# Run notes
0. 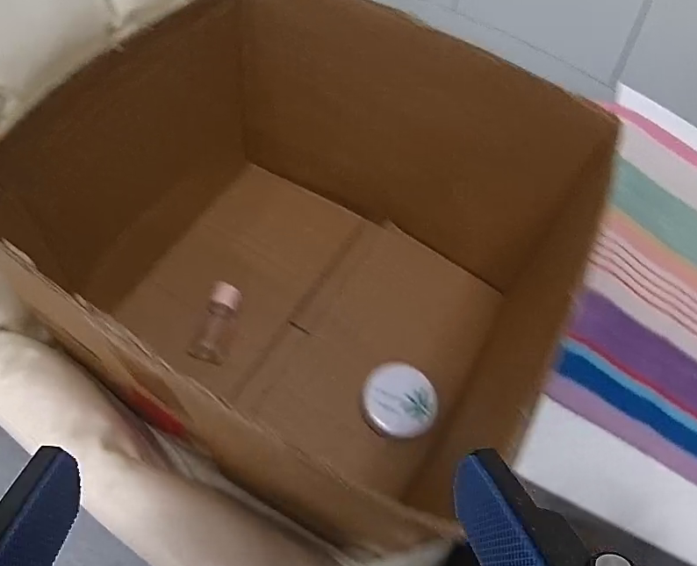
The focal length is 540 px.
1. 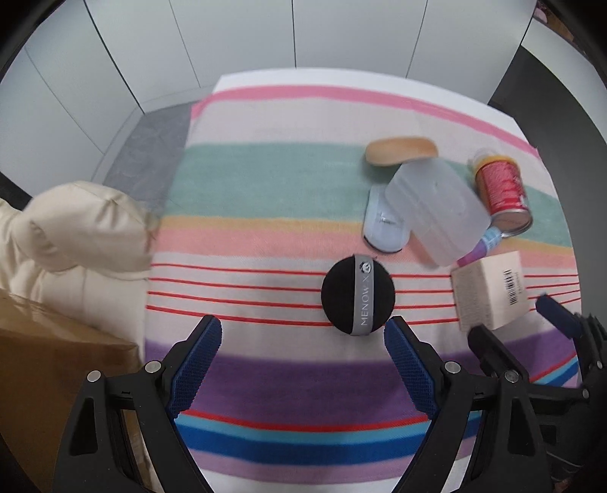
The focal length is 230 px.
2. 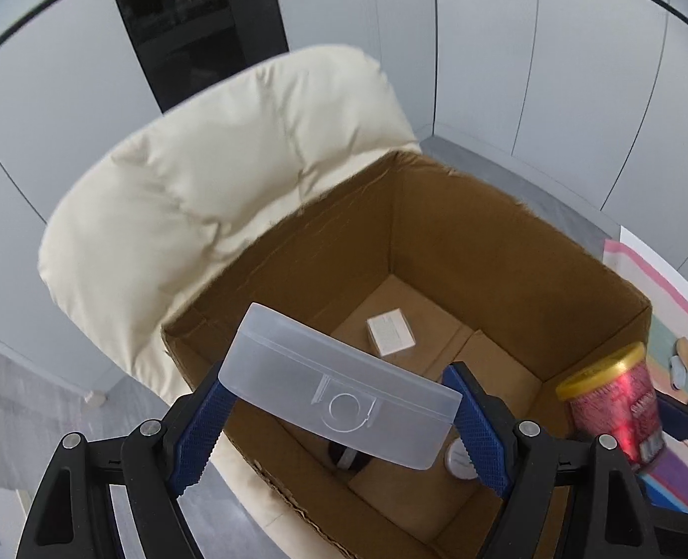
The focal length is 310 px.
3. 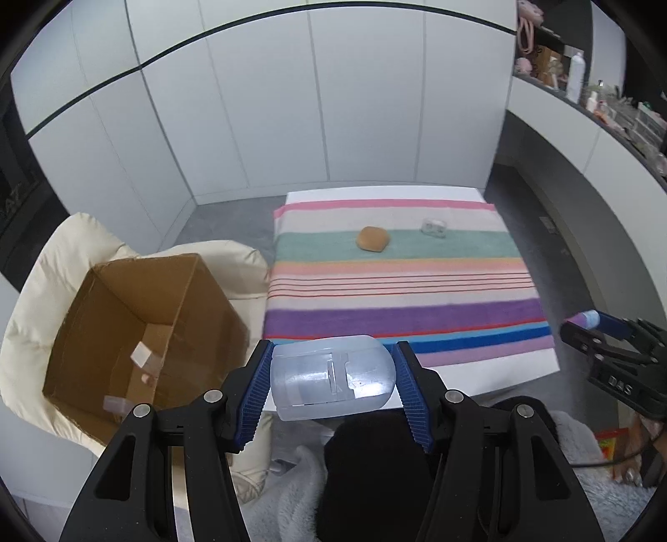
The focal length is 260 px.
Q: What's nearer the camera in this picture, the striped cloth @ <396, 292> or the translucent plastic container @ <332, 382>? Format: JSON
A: {"value": "translucent plastic container"}
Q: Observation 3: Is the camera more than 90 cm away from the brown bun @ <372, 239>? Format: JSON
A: {"value": false}
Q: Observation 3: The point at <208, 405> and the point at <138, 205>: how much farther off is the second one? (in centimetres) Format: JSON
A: {"value_cm": 89.0}
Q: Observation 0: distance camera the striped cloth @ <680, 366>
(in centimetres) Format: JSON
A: {"value_cm": 41.2}
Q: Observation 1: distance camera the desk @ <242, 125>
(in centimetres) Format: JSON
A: {"value_cm": 21.6}
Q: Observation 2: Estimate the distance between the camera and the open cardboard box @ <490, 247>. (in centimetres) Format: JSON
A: {"value_cm": 27.7}
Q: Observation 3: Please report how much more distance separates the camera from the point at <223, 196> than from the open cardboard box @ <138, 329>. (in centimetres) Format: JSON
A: {"value_cm": 95.8}
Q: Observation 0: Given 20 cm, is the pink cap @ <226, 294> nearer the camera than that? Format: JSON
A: {"value": false}
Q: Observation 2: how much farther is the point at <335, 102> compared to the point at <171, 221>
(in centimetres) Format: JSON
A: {"value_cm": 6.3}
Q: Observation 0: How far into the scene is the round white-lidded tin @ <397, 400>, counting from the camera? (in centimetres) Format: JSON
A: {"value_cm": 39.3}
